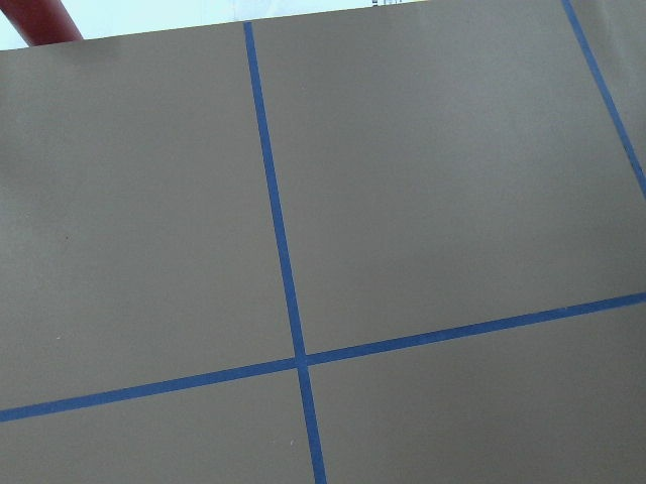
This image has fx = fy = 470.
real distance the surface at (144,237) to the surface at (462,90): 0.386 m
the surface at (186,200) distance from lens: 0.485 m
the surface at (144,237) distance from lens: 0.471 m
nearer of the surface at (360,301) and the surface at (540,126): The surface at (360,301)
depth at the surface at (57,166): 0.491 m
